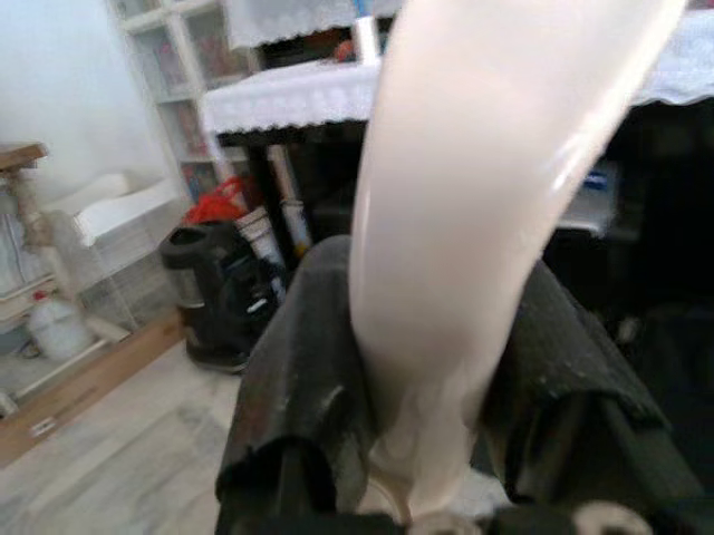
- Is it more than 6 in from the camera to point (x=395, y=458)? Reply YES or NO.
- NO.
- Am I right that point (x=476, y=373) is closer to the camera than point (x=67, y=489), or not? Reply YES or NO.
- YES.
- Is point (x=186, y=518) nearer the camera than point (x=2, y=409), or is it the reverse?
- Point (x=186, y=518).
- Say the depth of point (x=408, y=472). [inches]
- 2.9 in.
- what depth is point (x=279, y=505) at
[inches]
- 2.4 in.
